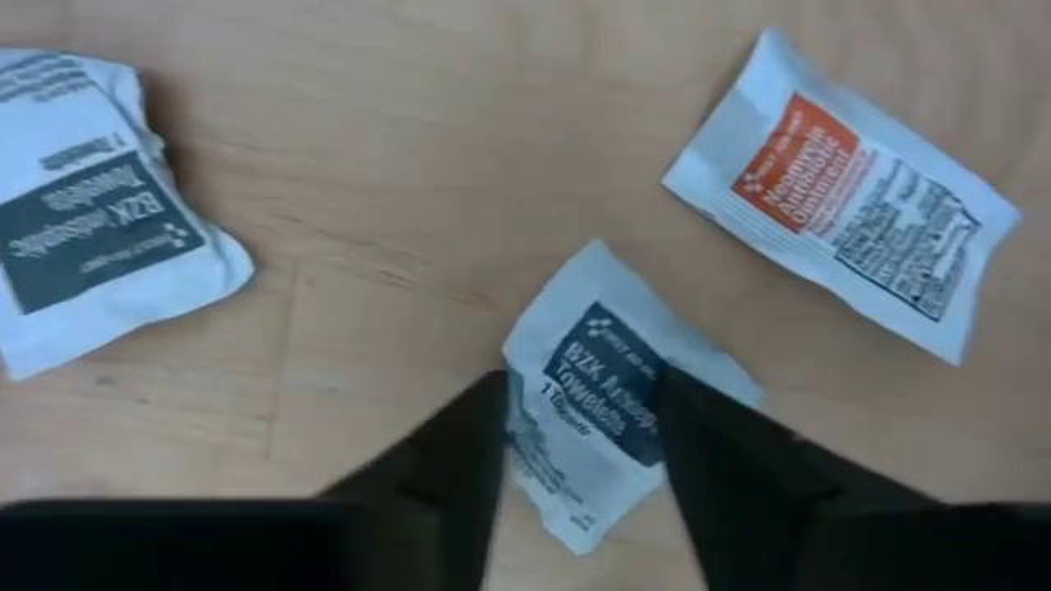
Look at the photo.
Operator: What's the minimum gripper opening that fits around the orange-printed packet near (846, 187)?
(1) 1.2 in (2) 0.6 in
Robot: 1
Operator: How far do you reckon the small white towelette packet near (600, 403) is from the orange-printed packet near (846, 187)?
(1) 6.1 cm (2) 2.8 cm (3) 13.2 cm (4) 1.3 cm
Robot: 1
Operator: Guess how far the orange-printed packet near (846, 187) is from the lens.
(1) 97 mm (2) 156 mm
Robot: 1
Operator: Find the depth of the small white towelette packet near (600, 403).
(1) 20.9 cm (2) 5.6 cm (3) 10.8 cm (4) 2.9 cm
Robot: 3
